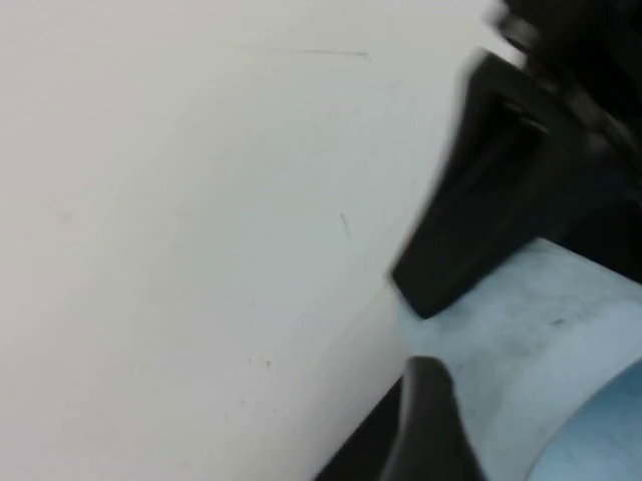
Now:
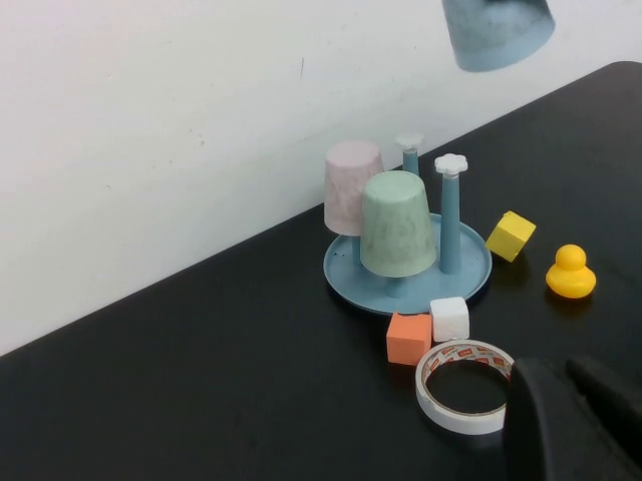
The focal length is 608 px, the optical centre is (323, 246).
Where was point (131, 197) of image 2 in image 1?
[218, 468]
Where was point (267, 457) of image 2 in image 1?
out of view
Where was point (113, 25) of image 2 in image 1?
[120, 326]
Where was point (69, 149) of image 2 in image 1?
[129, 466]
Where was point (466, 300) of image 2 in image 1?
out of view
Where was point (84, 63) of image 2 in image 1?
[106, 380]
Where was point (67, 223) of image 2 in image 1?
out of view
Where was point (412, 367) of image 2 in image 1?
out of view
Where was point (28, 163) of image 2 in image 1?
out of view
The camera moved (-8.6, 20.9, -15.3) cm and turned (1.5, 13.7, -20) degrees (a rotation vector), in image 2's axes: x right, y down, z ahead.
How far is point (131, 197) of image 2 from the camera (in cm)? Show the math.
Same point in image 1: (218, 468)
Lens distortion: small
Corrected for the turn = (218, 468) rotated by (-1.5, -13.7, 20) degrees = (-23, 426)
Shift in y = 426 − 197 = 229 px
Pixels from centre = 426 − 246 = 180 px
Depth = (focal length × move down − pixels from centre × move ahead) / shift = (608 × 20.9 − 180 × (-15.3)) / 229 = (12707.2 − (-2754)) / 229 = 15461.2 / 229 = 67.5 cm
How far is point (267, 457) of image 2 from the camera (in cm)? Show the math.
Same point in image 1: out of view, so can't triangulate
Estimated depth ≈ 51.6 cm
